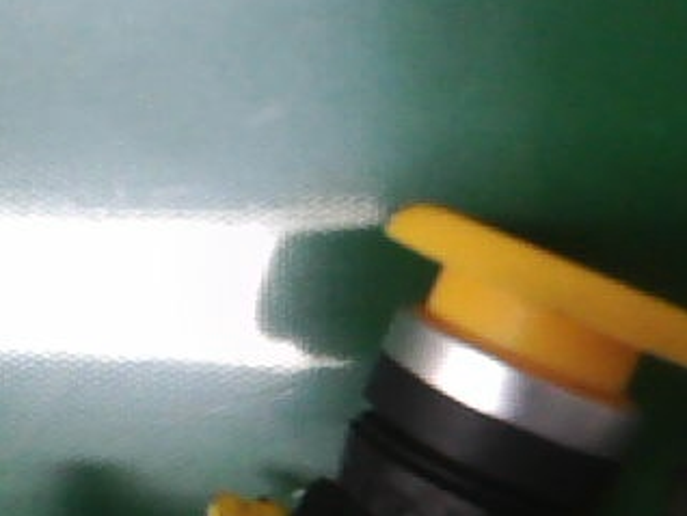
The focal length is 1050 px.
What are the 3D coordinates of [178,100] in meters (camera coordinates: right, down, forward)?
(-0.021, -0.020, 0.137)

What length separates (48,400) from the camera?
0.450ft

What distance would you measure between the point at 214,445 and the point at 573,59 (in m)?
0.07

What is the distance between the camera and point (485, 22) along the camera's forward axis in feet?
0.45

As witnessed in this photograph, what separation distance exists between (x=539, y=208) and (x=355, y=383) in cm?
3.2

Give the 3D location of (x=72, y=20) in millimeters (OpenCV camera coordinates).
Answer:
(-36, -31, 139)

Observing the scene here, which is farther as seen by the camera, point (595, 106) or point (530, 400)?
point (595, 106)

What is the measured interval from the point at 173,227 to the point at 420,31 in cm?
4.0

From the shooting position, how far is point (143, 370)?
0.14 meters

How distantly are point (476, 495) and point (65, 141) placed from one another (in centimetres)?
7.1

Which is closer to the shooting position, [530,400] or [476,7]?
[530,400]

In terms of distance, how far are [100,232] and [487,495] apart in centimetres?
6.2

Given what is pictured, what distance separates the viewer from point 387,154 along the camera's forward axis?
135mm

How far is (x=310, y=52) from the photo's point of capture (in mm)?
136

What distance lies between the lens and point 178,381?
0.447 ft

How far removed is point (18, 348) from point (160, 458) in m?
0.02

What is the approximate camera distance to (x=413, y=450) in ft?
0.36

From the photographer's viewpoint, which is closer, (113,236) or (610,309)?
(610,309)

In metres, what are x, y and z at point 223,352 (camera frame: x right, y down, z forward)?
(-0.015, 0.012, 0.136)

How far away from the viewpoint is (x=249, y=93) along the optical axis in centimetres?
13.7

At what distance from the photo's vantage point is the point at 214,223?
5.37 inches
